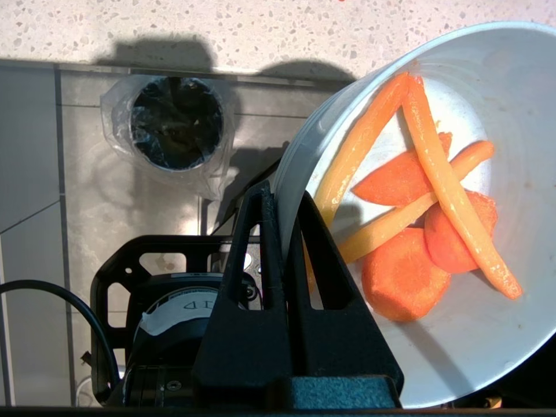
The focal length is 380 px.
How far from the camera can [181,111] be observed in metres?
0.775

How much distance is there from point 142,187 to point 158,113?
0.347 meters

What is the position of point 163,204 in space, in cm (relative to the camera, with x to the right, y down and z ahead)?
(-33.3, -1.2, 107.2)

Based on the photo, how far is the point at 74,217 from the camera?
102.3 cm

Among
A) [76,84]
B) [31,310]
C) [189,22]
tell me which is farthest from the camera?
[76,84]

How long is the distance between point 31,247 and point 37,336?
0.207 metres

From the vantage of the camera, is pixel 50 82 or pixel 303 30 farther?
pixel 50 82

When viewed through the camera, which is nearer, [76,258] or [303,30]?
[303,30]

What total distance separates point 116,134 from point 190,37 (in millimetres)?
596

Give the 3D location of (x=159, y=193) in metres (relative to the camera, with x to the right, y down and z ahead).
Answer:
(-0.342, -0.043, 1.063)

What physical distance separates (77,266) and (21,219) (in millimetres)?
395

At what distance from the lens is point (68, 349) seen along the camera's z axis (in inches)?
42.18

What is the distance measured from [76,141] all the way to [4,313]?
1.714ft

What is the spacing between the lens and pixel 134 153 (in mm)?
779

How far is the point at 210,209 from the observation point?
1106 mm

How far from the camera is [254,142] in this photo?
1095 millimetres

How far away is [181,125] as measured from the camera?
2.551 ft

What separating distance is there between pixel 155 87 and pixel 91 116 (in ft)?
1.157

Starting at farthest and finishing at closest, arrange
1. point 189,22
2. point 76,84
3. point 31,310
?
1. point 76,84
2. point 31,310
3. point 189,22

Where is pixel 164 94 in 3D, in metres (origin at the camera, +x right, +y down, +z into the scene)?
(-0.232, -0.232, 0.753)

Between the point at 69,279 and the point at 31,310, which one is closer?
the point at 31,310

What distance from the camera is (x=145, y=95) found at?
0.736 m

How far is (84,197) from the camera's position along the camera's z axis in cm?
101.9
